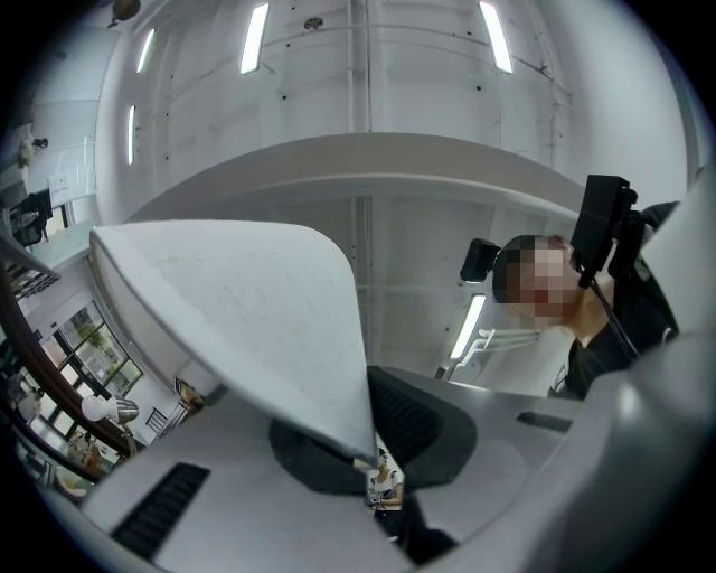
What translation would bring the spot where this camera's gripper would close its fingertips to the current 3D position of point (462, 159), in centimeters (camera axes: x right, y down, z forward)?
(52.2, -70.6, 56.9)

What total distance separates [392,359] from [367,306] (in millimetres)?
1452

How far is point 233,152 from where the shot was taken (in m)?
1.881

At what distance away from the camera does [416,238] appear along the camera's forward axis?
6.844ft

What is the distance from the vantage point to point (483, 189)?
2.581ft

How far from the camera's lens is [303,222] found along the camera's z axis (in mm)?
2151

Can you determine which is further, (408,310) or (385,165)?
(408,310)

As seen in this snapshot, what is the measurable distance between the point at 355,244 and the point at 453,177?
1523 millimetres

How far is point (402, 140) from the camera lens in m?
0.671

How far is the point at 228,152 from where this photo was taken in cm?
187.6

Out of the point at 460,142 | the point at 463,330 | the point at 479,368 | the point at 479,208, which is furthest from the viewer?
the point at 479,368

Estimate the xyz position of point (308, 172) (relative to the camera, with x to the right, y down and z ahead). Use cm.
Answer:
(-27.6, -59.5, 78.1)

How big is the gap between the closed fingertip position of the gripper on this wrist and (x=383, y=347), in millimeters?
3184

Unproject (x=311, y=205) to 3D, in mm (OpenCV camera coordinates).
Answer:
(-635, -1039, 2040)

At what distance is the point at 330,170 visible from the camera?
771mm

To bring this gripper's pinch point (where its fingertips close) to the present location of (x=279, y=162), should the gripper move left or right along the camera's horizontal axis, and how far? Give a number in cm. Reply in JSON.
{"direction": "left", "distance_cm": 45.2}

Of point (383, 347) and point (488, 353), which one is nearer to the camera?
point (488, 353)

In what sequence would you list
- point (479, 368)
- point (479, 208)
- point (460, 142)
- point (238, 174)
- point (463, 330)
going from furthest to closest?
point (479, 368) → point (463, 330) → point (479, 208) → point (238, 174) → point (460, 142)

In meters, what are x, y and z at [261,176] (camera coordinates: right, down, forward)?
(-0.569, -0.626, 0.792)

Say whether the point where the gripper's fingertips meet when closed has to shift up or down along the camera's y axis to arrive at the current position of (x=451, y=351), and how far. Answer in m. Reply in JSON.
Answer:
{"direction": "down", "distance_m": 0.961}

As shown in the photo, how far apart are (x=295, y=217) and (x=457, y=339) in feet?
9.249

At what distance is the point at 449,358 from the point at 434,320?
659mm

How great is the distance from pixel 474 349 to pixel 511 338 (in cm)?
62.4

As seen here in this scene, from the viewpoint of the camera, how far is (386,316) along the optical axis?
271.4cm

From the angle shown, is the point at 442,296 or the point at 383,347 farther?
the point at 383,347

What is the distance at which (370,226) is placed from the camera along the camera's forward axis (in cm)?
204.3

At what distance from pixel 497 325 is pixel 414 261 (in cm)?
156.0
